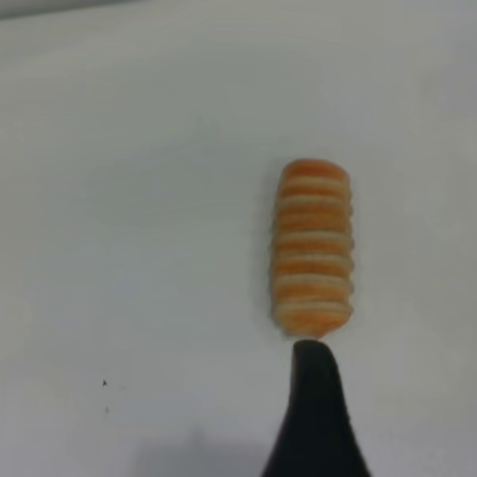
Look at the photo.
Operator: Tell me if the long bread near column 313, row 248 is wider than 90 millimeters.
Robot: nope
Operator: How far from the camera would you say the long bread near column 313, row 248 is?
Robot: roughly 47.2 centimeters
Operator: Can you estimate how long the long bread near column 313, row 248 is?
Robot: roughly 14.8 centimeters
